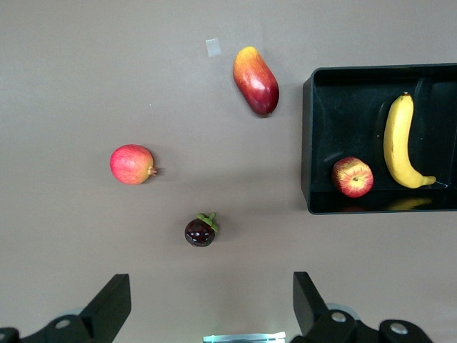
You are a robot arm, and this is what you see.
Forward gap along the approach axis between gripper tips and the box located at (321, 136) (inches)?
Around 15.5 inches forward.

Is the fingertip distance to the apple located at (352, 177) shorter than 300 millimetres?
nope

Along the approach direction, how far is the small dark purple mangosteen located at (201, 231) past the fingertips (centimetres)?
36.7 centimetres.

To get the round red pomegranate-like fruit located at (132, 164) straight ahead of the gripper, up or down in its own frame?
Go up.

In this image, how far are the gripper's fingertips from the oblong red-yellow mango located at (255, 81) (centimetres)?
My estimate: 38.2 centimetres.

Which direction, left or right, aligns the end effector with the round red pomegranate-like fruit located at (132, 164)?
That's left.

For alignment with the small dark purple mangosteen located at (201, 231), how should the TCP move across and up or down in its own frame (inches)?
Move the gripper 1.9 inches left and 3.1 inches down.

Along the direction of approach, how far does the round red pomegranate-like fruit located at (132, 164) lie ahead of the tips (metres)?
About 0.343 metres along the axis.

